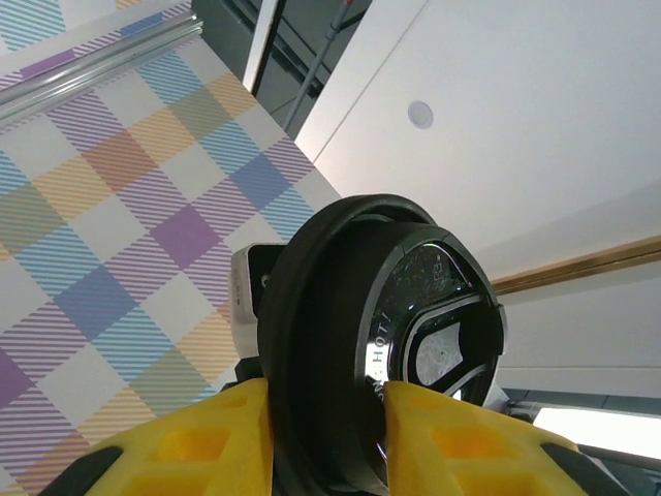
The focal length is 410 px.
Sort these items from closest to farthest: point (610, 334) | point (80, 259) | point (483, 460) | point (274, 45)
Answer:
point (483, 460), point (80, 259), point (610, 334), point (274, 45)

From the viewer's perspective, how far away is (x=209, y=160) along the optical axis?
76.0 centimetres

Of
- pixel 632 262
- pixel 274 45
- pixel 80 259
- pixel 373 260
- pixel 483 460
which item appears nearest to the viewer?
pixel 483 460

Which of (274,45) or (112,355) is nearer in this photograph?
(112,355)

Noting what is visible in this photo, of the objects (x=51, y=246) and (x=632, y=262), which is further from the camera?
(x=632, y=262)

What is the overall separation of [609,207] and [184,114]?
5.333 feet

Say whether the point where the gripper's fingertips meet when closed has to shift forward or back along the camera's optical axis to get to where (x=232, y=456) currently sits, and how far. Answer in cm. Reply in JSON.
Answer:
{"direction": "back", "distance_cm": 3.2}

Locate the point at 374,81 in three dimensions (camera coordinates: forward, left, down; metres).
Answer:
(2.050, -0.252, -0.852)

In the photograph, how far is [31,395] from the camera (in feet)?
1.906

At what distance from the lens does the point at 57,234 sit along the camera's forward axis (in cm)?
64.4

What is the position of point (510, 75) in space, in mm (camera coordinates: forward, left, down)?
(1563, -723, -673)

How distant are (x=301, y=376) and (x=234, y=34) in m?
2.982

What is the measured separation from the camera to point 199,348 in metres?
0.675

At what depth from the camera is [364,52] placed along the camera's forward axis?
1984 mm

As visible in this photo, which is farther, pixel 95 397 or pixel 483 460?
pixel 95 397

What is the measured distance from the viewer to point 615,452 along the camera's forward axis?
59.2cm

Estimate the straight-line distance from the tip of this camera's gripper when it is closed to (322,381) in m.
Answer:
0.005

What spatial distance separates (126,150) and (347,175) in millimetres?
2044

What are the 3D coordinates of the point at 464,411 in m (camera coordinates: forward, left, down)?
(0.073, -0.025, 0.030)

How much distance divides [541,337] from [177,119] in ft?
7.369

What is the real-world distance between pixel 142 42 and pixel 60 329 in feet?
1.705

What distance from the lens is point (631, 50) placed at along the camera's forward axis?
126.2cm

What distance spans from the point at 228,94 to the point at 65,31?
0.919 ft

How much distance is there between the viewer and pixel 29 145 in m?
0.661

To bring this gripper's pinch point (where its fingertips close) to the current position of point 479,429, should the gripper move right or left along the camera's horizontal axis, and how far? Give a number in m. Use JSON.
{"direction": "right", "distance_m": 0.026}

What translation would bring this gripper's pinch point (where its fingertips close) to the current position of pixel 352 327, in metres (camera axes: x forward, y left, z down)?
(0.002, -0.006, -0.017)

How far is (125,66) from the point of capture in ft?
2.429
